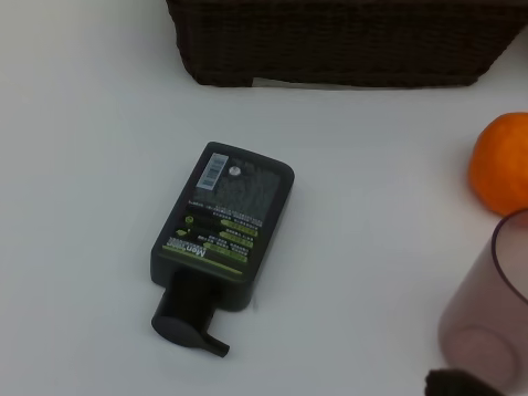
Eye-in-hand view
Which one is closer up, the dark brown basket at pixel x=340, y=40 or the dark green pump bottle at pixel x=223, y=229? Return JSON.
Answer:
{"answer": "dark green pump bottle"}
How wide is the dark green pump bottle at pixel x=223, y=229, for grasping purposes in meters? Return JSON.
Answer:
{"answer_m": 0.064}
